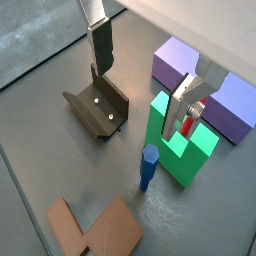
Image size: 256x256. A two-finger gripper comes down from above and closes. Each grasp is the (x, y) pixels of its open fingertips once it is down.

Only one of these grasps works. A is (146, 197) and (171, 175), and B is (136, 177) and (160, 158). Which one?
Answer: B

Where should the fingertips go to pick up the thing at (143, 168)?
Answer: [[134, 160], [162, 172]]

